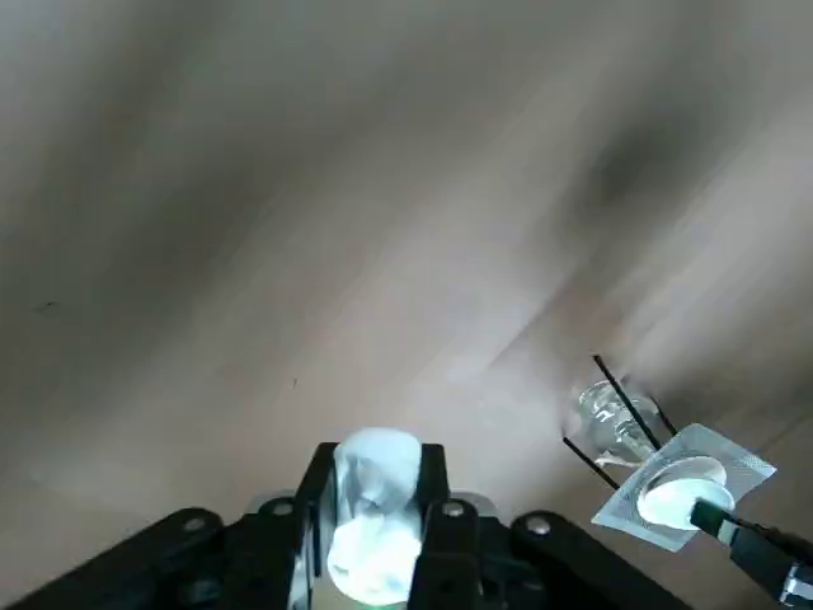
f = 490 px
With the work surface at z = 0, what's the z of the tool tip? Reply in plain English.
The tool tip's height over the work surface is 0.268 meters.

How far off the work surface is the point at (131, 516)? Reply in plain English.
The point at (131, 516) is 0.000 meters above the work surface.

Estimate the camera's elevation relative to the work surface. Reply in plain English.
The camera is 0.381 meters above the work surface.

